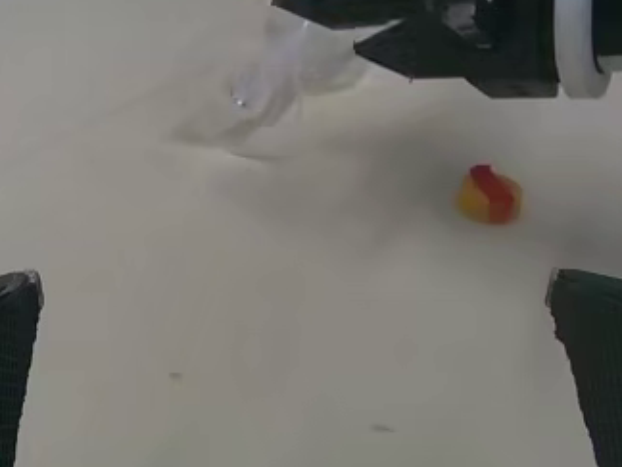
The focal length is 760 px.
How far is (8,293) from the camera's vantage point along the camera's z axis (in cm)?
8.8

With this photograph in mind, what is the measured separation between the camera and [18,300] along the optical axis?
0.297ft

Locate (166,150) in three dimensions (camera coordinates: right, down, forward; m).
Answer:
(-0.076, -0.043, 0.387)

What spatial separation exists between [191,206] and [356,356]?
0.118m

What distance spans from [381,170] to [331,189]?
0.106ft

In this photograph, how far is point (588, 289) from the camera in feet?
0.321

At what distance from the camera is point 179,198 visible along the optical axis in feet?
1.146

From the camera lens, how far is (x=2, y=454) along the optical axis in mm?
84

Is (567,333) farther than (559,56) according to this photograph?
No

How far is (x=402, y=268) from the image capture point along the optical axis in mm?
317

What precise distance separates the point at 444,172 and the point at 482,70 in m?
0.094

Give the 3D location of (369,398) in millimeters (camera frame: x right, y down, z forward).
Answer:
(19, 55, 252)

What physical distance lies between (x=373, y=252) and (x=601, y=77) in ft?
0.363

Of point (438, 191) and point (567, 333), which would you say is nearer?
point (567, 333)

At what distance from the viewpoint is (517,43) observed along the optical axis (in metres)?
0.283

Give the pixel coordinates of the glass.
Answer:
[269, 97]

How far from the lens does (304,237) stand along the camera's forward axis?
331mm
